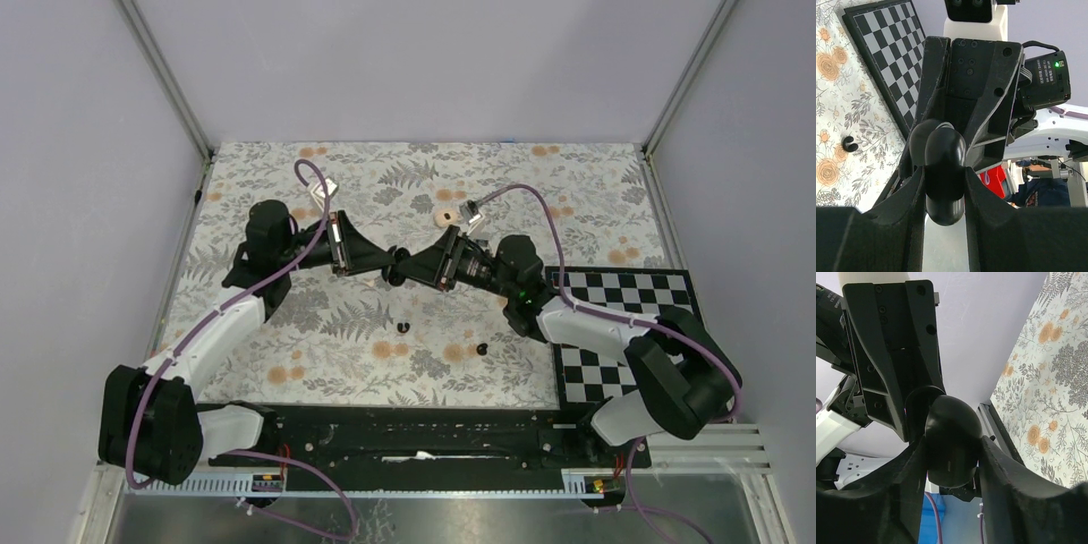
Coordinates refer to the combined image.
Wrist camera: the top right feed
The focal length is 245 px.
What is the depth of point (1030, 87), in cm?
26.8
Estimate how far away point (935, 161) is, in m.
0.13
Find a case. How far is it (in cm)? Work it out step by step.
Location: (944, 170)
Endpoints: (943, 225), (945, 127)
Size in pixels = √((945 - 943)² + (225 - 127)²) = 98 px
Actual size ≈ 5.8 cm
Depth = focal length × actual size / size in pixels = 245 × 5.8 / 98 = 14.5 cm
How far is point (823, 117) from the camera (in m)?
0.37
